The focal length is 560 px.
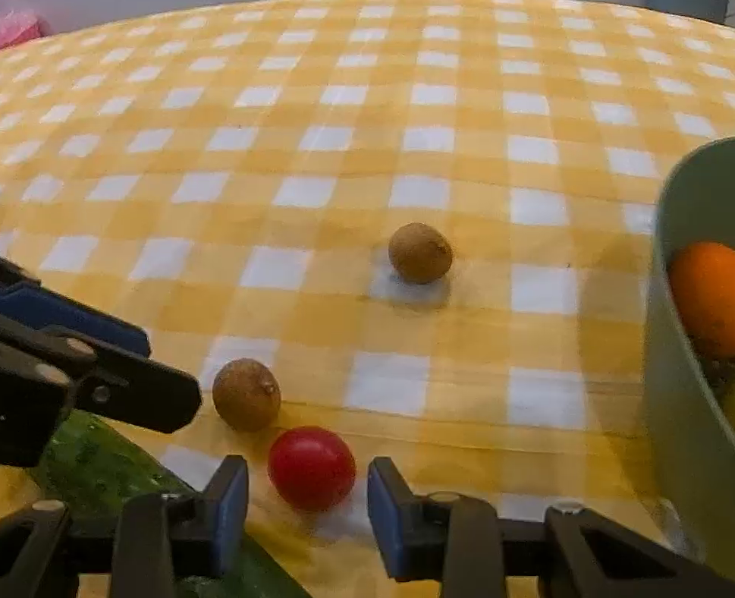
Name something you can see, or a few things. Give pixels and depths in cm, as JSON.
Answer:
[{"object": "green bowl", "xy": [689, 431], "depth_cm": 13.2}, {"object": "red tomato", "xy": [311, 468], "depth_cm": 17.8}, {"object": "green cucumber", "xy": [106, 470], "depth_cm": 16.2}]

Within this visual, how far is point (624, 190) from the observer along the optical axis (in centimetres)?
29.3

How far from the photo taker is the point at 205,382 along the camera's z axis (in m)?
0.226

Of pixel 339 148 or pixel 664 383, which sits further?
pixel 339 148

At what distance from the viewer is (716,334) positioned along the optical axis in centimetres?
17.5

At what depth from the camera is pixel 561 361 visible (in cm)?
22.2

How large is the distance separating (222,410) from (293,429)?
0.097 ft

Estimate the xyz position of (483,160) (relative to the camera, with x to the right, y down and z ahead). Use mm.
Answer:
(67, -79, 315)

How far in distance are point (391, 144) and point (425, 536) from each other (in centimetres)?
26.7

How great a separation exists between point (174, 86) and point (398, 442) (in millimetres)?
350

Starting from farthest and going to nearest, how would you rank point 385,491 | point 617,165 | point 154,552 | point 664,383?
point 617,165 → point 664,383 → point 385,491 → point 154,552

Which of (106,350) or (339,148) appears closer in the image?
(106,350)

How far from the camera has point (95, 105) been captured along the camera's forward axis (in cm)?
41.6

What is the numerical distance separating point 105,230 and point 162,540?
264 mm

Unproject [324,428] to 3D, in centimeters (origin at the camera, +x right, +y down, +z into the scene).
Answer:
(-1.6, 4.8, 20.9)

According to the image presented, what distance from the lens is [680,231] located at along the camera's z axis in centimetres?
18.6

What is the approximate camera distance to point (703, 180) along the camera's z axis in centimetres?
18.5

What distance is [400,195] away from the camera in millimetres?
297
